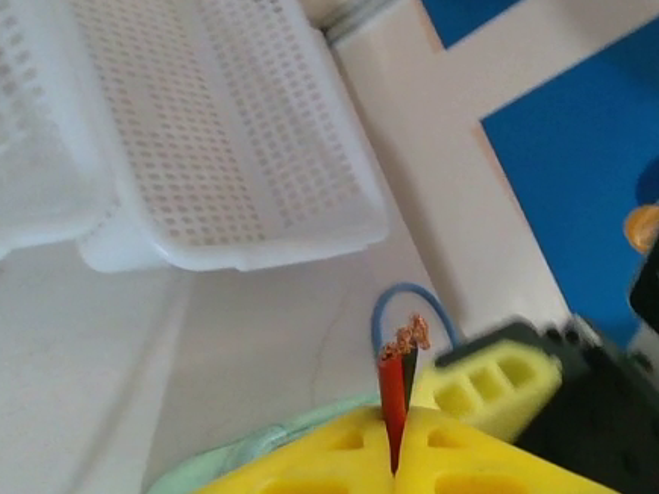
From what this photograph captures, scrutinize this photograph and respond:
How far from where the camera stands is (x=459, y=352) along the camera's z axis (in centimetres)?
18.0

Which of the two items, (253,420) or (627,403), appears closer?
(627,403)

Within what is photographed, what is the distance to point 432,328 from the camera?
711 millimetres

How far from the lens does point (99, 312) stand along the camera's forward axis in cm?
39.1

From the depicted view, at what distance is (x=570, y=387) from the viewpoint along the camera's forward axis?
0.182 metres

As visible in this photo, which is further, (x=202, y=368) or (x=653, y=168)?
(x=653, y=168)

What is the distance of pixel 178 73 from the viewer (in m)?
0.539

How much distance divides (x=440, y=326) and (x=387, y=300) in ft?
0.364

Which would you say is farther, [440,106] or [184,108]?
[440,106]

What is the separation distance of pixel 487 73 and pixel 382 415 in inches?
30.26

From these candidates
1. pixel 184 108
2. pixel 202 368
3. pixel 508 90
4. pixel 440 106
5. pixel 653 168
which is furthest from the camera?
pixel 440 106

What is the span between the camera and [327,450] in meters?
0.080

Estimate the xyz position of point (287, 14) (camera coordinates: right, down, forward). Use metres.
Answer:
(-0.039, -0.215, 0.547)

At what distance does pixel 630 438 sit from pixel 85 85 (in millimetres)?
295

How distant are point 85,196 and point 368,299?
15.15 inches

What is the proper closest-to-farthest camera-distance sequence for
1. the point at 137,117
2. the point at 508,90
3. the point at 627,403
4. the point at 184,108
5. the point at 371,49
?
the point at 627,403
the point at 137,117
the point at 184,108
the point at 508,90
the point at 371,49

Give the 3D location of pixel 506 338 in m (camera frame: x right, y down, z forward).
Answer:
(0.055, 0.029, 0.183)

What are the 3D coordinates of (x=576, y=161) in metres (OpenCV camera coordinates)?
(0.312, -0.108, 0.725)

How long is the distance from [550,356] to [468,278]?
2.125ft

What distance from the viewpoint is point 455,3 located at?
0.797 metres

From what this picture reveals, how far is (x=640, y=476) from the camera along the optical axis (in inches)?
6.67

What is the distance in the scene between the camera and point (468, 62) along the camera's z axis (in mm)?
793

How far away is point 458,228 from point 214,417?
49.3 centimetres
